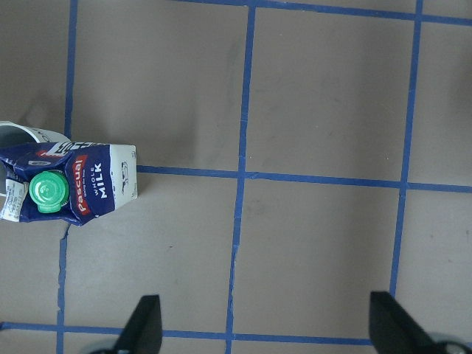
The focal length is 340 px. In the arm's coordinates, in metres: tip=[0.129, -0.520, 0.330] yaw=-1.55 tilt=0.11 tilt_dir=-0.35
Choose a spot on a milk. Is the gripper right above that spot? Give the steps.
Milk: at (70, 188)
Spot straight below the gripper: (237, 216)
Gap right in the image: about -0.164 m
Gap up in the image: about 0.051 m
Image right, in the arm's axes = (cos(yaw), sin(yaw)) = (cos(-1.55), sin(-1.55)) = (0.021, -1.000)
Image up, in the arm's axes = (-sin(yaw), cos(yaw)) = (1.000, 0.021)
Move = gap right * image right + gap up * image up = -0.164 * (0.021, -1.000) + 0.051 * (1.000, 0.021) = (0.048, 0.165) m
Target = tip + move = (0.129, -0.520) + (0.048, 0.165) = (0.177, -0.355) m
Distance to move = sqrt(0.048^2 + 0.165^2) = 0.172 m
Lined up (within 0.02 m)? 0.172 >= 0.02, so no
